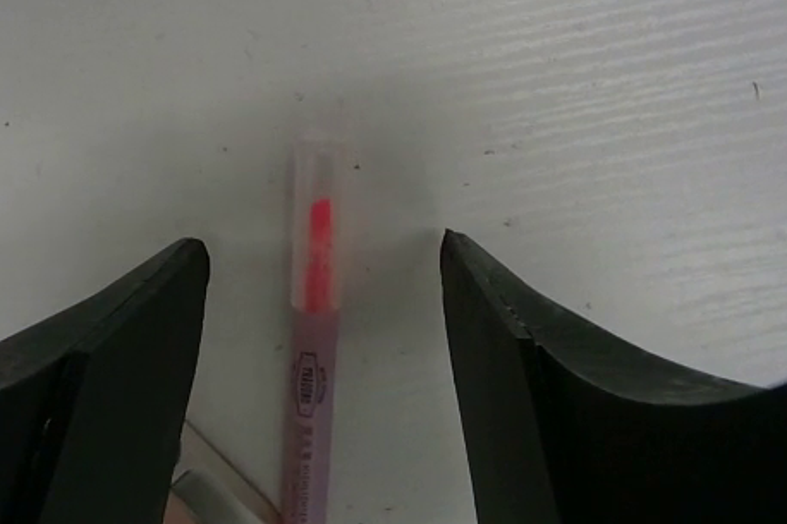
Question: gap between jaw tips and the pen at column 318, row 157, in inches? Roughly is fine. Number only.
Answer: 1

